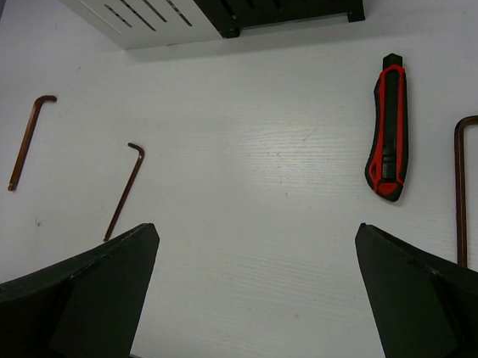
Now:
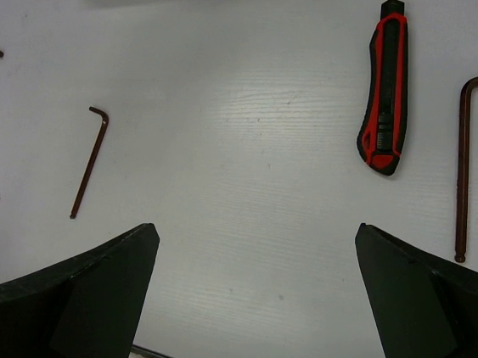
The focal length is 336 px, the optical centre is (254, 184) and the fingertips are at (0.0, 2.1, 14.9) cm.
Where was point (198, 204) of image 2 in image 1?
[221, 228]
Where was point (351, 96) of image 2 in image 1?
[360, 133]
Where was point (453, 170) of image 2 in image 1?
[452, 197]
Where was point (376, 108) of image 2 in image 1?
[381, 142]
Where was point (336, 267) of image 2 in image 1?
[348, 286]
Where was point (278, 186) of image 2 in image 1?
[294, 212]
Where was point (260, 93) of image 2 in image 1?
[279, 131]
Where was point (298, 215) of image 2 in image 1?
[312, 238]
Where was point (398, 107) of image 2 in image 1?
[400, 142]
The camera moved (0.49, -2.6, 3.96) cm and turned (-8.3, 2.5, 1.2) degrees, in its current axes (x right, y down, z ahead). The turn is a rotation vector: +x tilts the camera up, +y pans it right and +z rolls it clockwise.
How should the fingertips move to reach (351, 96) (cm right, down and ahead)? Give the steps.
Match in image 1: (360, 133)
Lens distortion: small
With the camera's turn undone = (360, 133) rotated by (8.3, -2.5, -1.2) degrees = (346, 81)
Disparity in y = 81 − 96 = -15 px
Pixels from centre = 81 − 184 = -103 px
Depth = (focal length × move down − pixels from centre × move ahead) / disparity = (336 × (-2.6) − (-103) × 3.96) / (-15) = (-873.6 − (-407.88)) / (-15) = -465.72 / (-15) = 31.0 cm
Right of the camera = (x − centre x) × depth / focal length = (351 − 254) × 31.0 / 336 = 8.9 cm
Down from the camera = (y − centre y) × depth / focal length = (96 − 184) × 31.0 / 336 = -8.1 cm
From the fingertips = (right, down, depth) − fingertips = (8.9, -8.1, 31.0) − (0.0, 2.1, 14.9) = (8.9, -10.2, 16.1) cm
If I closed now, would that point be between the fingertips? no
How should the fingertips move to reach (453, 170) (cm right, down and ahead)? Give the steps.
Match in image 1: (452, 197)
Lens distortion: small
With the camera's turn undone = (452, 197) rotated by (8.3, -2.5, -1.2) degrees = (433, 145)
Disparity in y = 145 − 170 = -25 px
Pixels from centre = 145 − 184 = -39 px
Depth = (focal length × move down − pixels from centre × move ahead) / disparity = (336 × (-2.6) − (-39) × 3.96) / (-25) = (-873.6 − (-154.44)) / (-25) = -719.16 / (-25) = 28.8 cm
Right of the camera ≈ 17.3 cm
Down from the camera ≈ -1.2 cm
From the fingertips = (right, down, depth) − fingertips = (17.3, -1.2, 28.8) − (0.0, 2.1, 14.9) = (17.3, -3.3, 13.9) cm
If I closed now, would that point be between the fingertips? no
